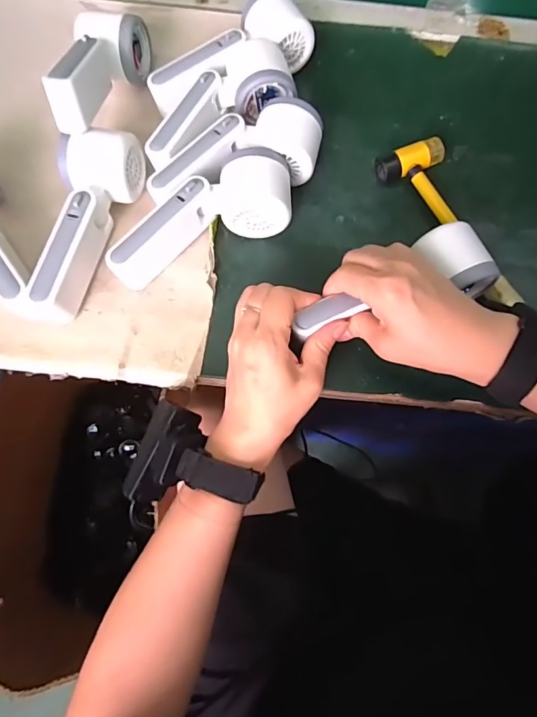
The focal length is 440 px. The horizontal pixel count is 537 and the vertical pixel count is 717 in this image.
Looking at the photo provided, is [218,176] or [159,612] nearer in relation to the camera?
[159,612]

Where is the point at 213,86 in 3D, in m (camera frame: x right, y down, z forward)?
(-0.049, -0.248, 0.392)

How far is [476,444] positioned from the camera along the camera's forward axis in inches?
23.91

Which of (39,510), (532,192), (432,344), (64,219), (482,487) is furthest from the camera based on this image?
(39,510)

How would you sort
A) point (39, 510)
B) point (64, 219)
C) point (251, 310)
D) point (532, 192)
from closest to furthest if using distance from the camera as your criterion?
point (251, 310)
point (64, 219)
point (532, 192)
point (39, 510)

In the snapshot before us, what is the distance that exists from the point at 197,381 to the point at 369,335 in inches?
5.58

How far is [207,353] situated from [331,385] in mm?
105

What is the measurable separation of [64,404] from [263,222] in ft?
2.288

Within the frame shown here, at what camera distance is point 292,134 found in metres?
0.369

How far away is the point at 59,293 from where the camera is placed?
34.5cm

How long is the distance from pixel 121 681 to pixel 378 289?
11.51 inches

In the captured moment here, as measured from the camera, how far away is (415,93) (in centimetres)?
43.8

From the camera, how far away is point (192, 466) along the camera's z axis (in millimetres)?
321

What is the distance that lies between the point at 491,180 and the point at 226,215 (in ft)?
0.834

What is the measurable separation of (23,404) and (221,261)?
617 mm

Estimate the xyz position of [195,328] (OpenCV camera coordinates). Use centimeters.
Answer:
(-5.8, -2.6, 37.0)

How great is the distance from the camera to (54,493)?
903 mm

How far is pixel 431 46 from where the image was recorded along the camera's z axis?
0.451 m

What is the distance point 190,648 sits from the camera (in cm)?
30.9

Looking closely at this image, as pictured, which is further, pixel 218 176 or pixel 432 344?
pixel 218 176

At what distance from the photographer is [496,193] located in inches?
15.40

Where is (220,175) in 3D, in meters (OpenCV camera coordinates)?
(-0.040, -0.156, 0.372)

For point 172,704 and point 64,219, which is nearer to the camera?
point 172,704
